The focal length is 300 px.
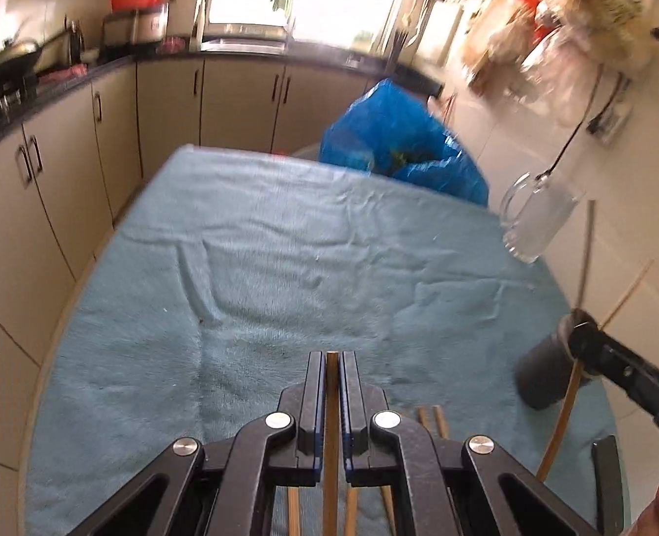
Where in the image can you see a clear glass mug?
[537, 219]

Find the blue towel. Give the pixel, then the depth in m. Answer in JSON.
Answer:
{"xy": [287, 258], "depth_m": 0.327}

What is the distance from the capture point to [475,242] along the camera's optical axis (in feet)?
1.499

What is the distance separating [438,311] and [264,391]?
0.213 metres

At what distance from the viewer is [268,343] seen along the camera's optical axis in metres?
0.251

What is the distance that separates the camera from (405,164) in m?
0.793

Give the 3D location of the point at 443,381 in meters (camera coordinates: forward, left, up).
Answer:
(0.265, -0.111, -0.110)

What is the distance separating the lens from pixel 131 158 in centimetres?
122.2

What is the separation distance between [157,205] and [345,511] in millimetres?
383

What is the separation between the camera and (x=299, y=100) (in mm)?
1217

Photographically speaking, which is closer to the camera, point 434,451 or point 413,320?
point 434,451

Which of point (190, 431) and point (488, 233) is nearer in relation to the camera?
point (190, 431)

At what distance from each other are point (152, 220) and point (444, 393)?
373 millimetres

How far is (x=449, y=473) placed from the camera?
2.32 inches

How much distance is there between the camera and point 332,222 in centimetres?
39.3

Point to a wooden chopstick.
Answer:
(331, 445)

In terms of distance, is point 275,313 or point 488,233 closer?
point 275,313

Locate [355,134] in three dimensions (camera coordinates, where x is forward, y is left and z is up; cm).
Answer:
(67.0, -6.0, 31.8)

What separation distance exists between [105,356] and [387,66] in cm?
187.9

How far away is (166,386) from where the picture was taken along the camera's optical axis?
198 millimetres

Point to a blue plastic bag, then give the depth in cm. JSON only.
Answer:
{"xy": [404, 140], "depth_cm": 74.3}
